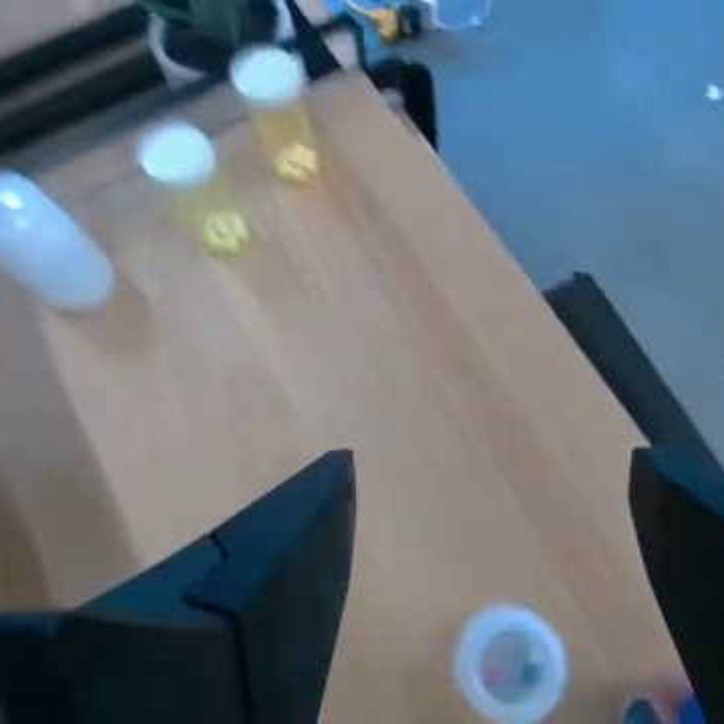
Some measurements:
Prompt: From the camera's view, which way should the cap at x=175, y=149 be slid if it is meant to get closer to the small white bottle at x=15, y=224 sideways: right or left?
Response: Left.

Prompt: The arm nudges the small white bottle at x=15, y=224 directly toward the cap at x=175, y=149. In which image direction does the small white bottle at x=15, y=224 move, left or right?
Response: Right.

